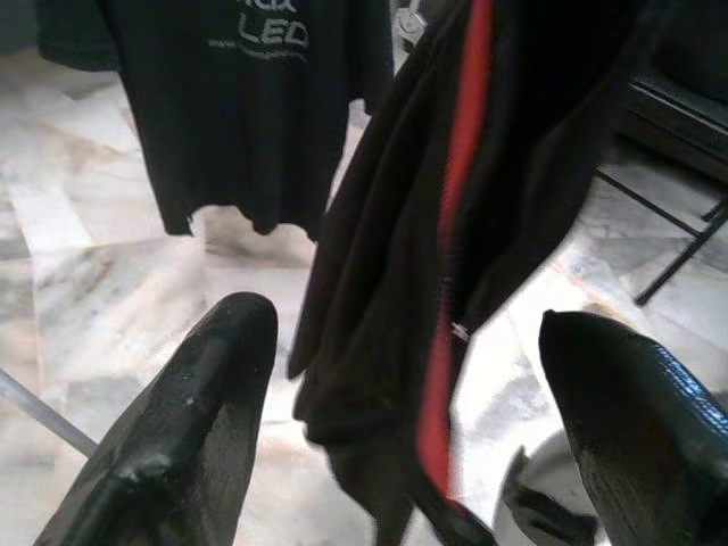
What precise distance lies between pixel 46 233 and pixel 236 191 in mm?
485

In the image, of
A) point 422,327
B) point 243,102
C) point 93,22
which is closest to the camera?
point 422,327

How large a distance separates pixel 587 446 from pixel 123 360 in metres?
0.946

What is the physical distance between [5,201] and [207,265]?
0.494 m

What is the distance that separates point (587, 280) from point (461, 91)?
1.134 metres

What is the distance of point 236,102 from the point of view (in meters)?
0.685

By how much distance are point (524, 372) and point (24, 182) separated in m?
1.208

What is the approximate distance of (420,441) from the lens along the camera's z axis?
0.094 meters

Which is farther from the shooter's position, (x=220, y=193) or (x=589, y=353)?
(x=220, y=193)

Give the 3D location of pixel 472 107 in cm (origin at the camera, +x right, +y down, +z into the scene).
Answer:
(2.0, -3.3, 9.0)

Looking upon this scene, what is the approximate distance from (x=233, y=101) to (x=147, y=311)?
48.2cm

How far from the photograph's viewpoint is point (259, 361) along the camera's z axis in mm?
85

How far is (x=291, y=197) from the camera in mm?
872

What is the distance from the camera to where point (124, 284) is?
96.0 cm

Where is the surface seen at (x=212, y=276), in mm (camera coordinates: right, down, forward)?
(-336, 4, 994)

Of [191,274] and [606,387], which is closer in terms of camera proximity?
[606,387]

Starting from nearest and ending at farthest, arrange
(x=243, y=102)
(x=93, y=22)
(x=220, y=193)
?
(x=93, y=22)
(x=243, y=102)
(x=220, y=193)

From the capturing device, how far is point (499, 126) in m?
0.093

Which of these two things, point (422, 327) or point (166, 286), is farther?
point (166, 286)

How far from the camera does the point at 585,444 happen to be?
0.274ft

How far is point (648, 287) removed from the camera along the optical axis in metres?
1.089

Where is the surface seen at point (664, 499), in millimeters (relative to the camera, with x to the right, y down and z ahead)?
(40, 31, 63)

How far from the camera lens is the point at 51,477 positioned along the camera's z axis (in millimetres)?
754
